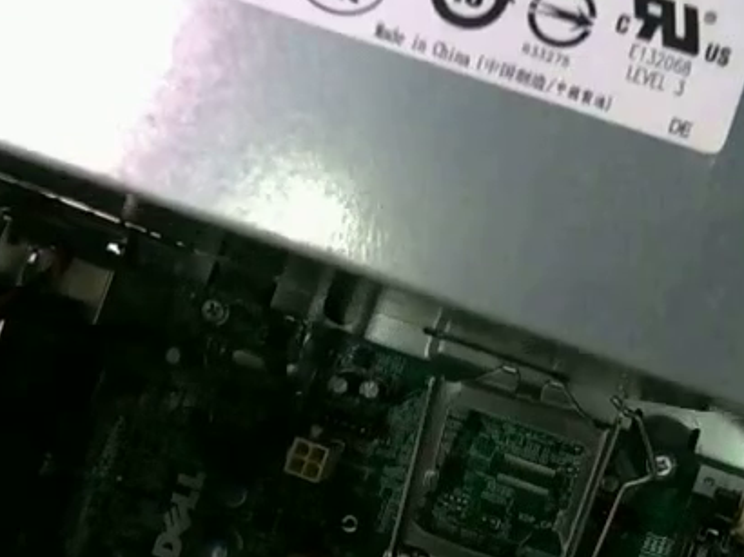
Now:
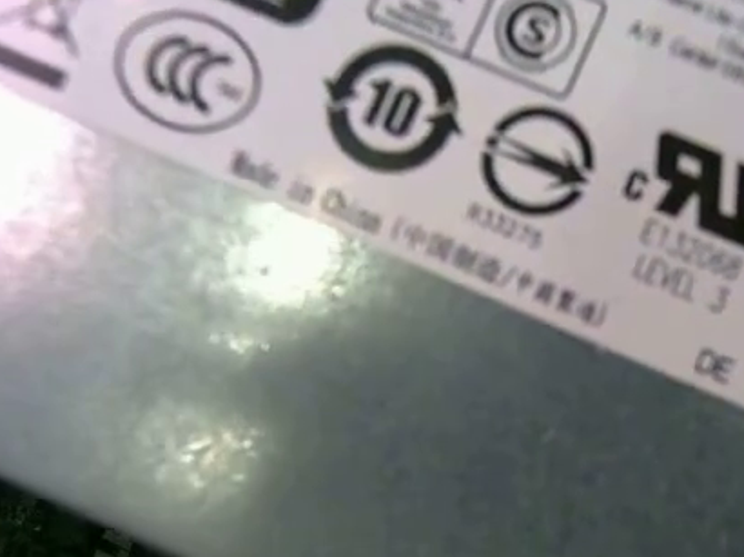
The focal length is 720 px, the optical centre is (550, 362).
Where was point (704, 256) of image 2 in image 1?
[668, 63]
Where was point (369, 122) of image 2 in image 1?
[457, 0]
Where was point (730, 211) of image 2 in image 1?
[682, 34]
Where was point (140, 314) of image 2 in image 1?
[327, 128]
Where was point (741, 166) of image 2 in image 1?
[686, 7]
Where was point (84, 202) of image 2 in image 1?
[285, 63]
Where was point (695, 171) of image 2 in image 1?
[658, 12]
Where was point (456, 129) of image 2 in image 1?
[511, 0]
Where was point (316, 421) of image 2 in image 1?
[441, 183]
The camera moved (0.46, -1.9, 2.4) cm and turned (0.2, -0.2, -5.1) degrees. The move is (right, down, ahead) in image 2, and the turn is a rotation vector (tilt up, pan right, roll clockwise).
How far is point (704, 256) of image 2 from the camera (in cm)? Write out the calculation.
Match in image 1: (668, 63)
Lens distortion: small
Without the rotation = (668, 63) rotated by (-0.2, 0.2, 5.1) degrees = (696, 78)
Disparity in y = 78 - 256 = -178 px
Pixels from centre = 78 - 362 = -284 px
Depth = (focal length * move down - pixels from centre * move ahead) / disparity = (720 * (-1.9) - (-284) * 2.4) / (-178) = (-1368 - (-681.6)) / (-178) = -686.4 / (-178) = 3.9 cm
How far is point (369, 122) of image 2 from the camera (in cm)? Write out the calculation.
Match in image 1: (457, 0)
Lens distortion: small
Without the rotation = (457, 0) rotated by (-0.2, 0.2, 5.1) degrees = (492, -3)
Disparity in y = -3 - 122 = -125 px
Pixels from centre = -3 - 362 = -365 px
Depth = (focal length * move down - pixels from centre * move ahead) / disparity = (720 * (-1.9) - (-365) * 2.4) / (-125) = (-1368 - (-876)) / (-125) = -492 / (-125) = 3.9 cm
